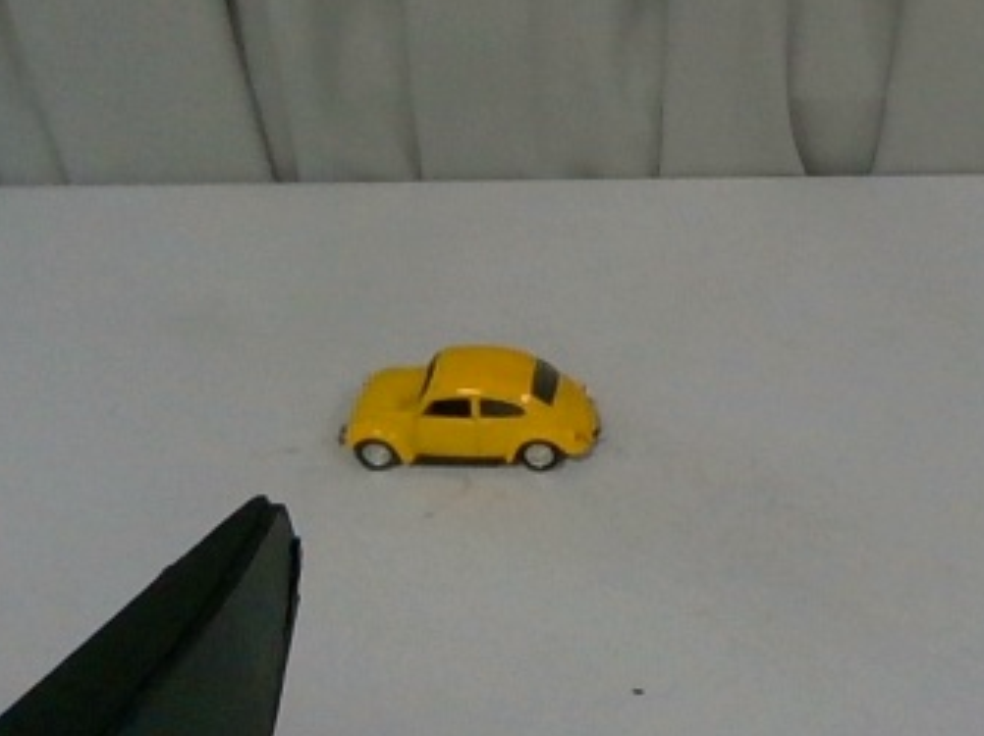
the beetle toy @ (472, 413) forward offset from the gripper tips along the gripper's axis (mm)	288
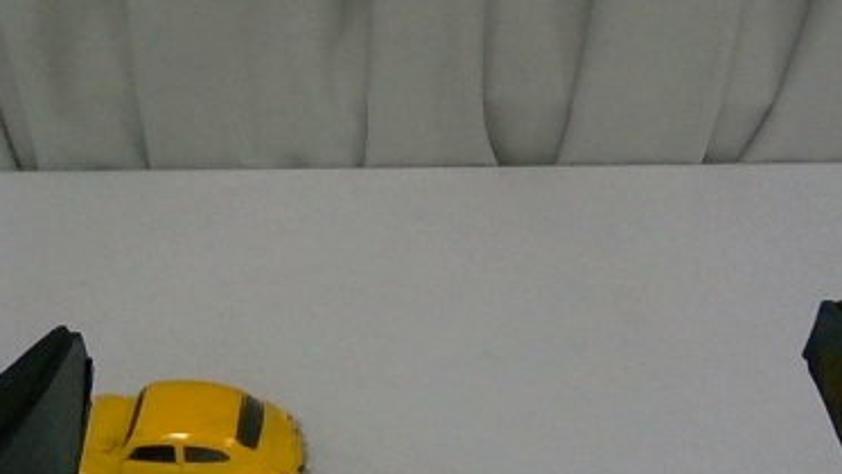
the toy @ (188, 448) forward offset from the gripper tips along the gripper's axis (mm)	173
